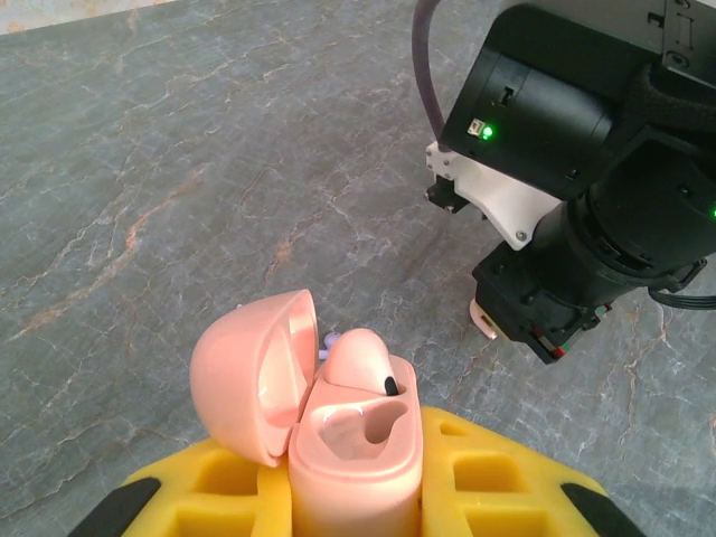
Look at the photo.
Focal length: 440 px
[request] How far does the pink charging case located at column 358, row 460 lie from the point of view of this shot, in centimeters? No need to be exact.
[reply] 6 centimeters.
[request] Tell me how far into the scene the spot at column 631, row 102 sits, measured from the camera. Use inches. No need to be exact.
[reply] 6 inches.
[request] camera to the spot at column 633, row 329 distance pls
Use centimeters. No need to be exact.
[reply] 35 centimeters.
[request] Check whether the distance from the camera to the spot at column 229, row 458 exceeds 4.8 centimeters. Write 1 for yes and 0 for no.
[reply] 1
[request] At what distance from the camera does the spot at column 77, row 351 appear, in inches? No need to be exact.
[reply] 11 inches.
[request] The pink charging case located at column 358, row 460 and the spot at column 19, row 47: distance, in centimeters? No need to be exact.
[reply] 53 centimeters.
